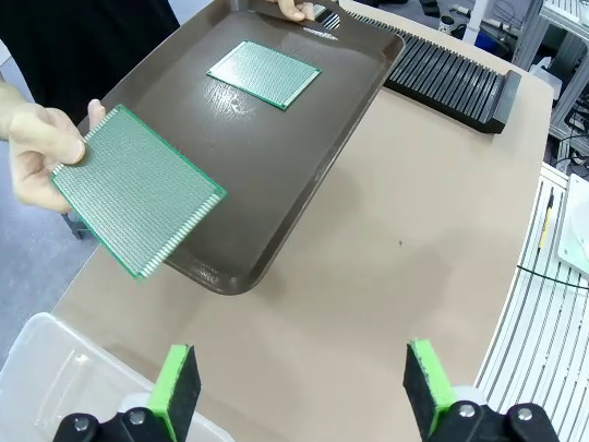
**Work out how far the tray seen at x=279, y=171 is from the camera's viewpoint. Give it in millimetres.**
404 mm

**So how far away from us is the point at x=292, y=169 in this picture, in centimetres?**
40.6 cm

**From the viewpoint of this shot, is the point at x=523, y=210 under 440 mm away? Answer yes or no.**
no

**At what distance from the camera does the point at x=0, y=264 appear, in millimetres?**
1508 mm

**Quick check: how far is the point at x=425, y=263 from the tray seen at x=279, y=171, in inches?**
11.2 in

